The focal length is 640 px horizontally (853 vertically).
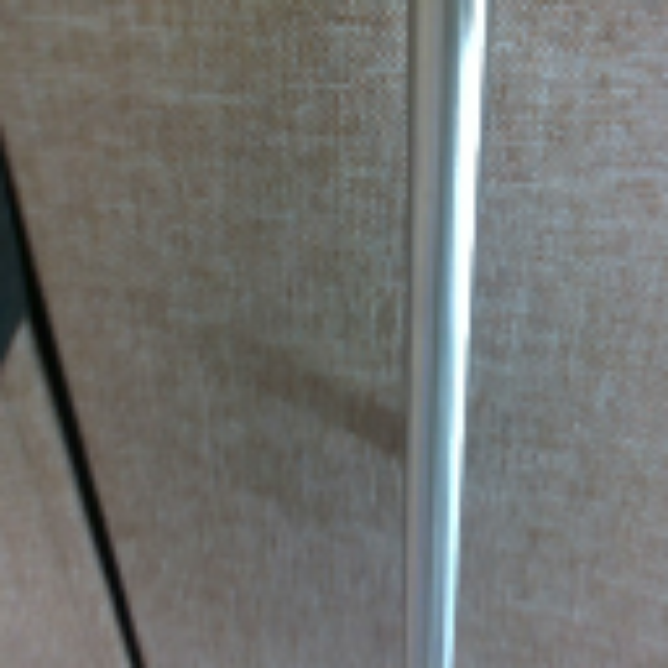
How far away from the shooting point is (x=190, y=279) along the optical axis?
161mm

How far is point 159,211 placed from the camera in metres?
0.154

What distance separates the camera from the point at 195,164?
14.8cm

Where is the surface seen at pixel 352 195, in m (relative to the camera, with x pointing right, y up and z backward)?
(0.004, 0.023, -0.148)

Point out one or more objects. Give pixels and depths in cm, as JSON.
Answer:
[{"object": "top drawer", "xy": [237, 263], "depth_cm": 15.8}]

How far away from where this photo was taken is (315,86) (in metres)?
0.139

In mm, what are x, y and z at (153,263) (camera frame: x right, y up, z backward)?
(-45, 13, -160)

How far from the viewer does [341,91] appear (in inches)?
5.45

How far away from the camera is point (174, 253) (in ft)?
0.519

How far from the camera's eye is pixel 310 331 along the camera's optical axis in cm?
16.4

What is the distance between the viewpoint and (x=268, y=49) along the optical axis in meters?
0.137
